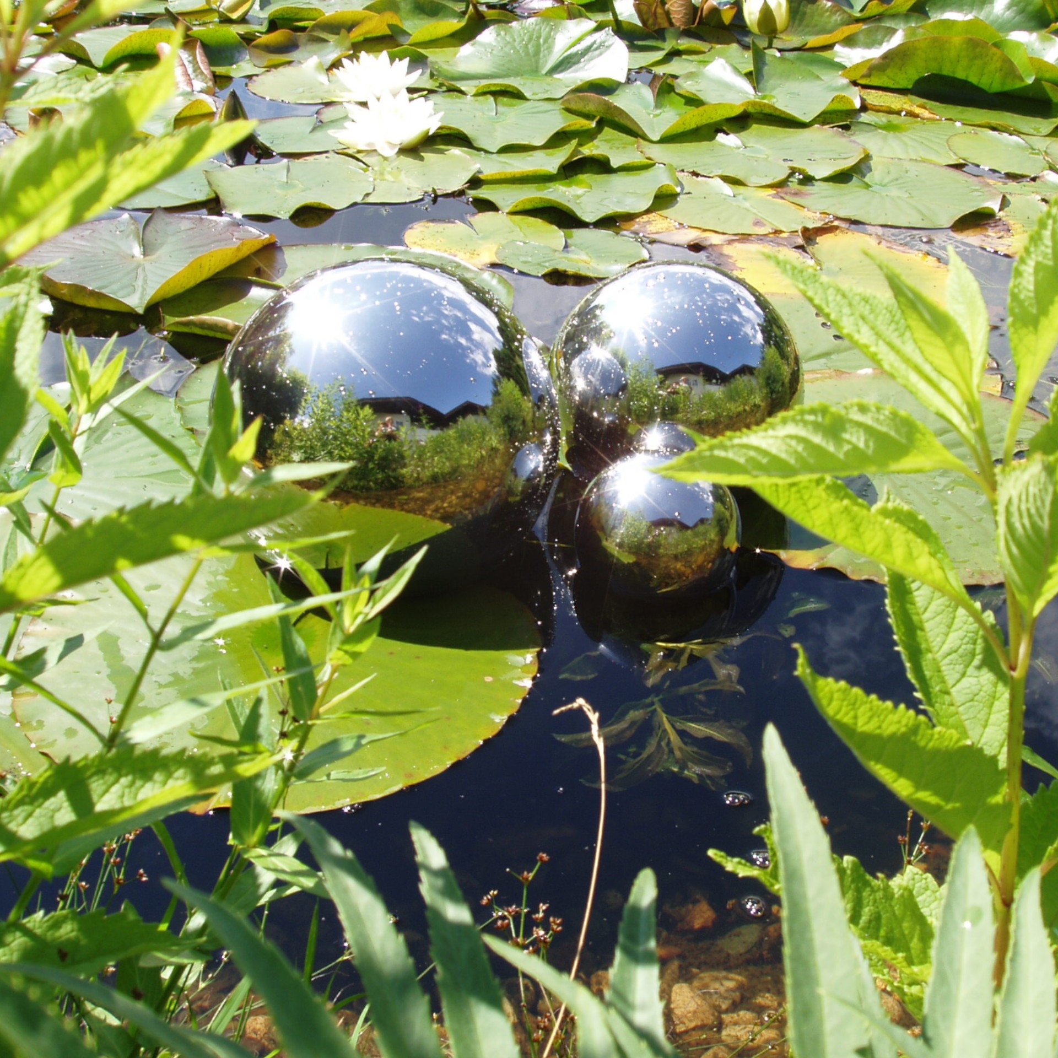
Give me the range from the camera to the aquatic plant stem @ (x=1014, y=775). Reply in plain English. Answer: The distance between the lens and the aquatic plant stem @ (x=1014, y=775) is 70.9 cm.
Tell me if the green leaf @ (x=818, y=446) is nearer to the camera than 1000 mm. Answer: Yes
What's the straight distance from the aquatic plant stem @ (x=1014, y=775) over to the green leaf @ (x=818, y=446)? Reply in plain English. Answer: The green leaf @ (x=818, y=446) lies at a distance from the aquatic plant stem @ (x=1014, y=775) of about 21.2 cm.
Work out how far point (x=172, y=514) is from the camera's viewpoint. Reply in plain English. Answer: Seen from the camera, point (x=172, y=514) lies at a depth of 58.6 cm.
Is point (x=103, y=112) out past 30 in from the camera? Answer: No
